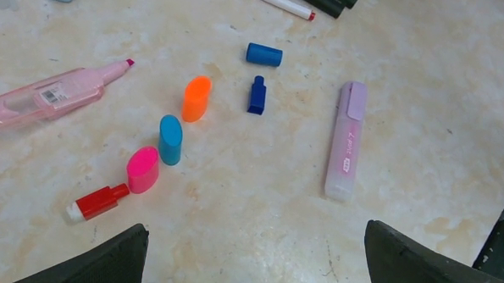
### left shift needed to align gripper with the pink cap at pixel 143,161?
yes

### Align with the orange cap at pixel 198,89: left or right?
left

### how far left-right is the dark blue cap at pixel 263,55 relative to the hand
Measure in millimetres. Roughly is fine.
right 4 millimetres

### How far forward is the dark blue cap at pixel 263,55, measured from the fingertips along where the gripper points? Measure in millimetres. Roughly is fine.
214 millimetres

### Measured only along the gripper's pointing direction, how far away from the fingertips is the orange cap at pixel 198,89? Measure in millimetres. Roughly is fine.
149 millimetres

